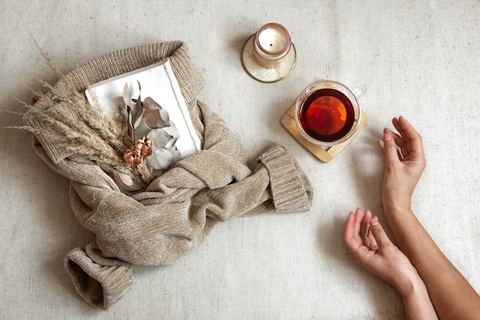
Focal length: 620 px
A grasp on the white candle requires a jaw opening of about 62 millimeters.
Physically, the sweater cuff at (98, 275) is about 110 millimeters in length.
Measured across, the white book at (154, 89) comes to 128 millimeters.
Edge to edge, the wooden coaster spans 109 millimeters.
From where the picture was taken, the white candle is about 1038 millimeters away.
